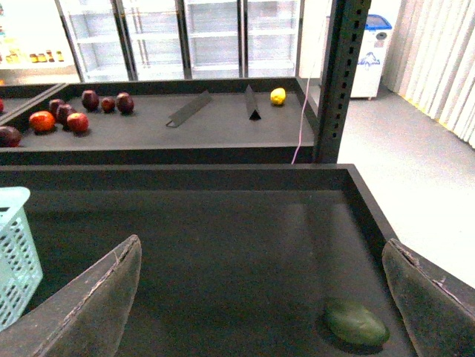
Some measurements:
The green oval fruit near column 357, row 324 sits 17 in from the gripper's fingertips.
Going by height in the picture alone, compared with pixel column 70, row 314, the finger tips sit higher.
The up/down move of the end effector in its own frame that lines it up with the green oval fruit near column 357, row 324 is 13 in down.
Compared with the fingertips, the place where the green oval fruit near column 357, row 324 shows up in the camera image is lower.
